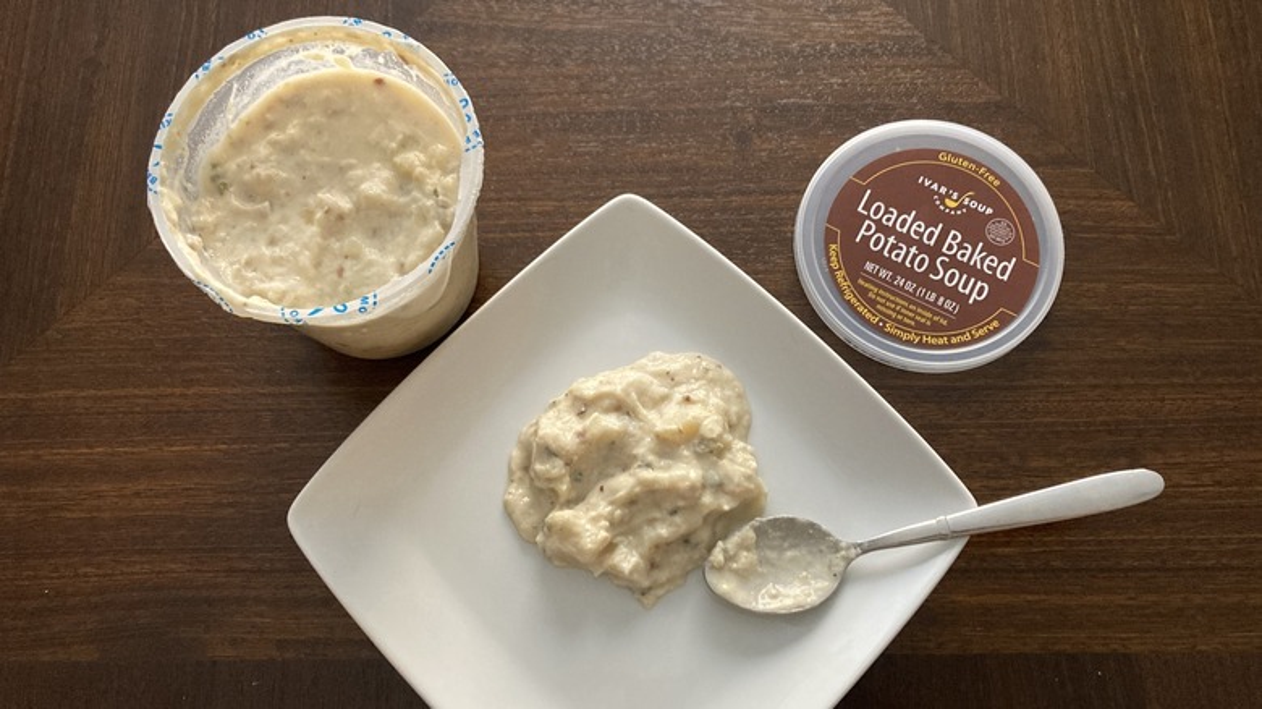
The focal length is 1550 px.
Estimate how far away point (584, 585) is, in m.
0.593
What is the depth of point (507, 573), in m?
0.596
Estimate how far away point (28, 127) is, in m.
0.640
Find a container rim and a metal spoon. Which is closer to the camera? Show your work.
Container rim: pixel (382, 292), depth ≈ 53.7 cm
Metal spoon: pixel (825, 557), depth ≈ 59.2 cm
Comparison: 53.7 < 59.2
Answer: container rim
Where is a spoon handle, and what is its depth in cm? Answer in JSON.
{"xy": [1031, 507], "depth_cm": 58.2}
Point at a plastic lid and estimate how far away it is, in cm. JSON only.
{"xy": [927, 246], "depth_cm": 63.8}
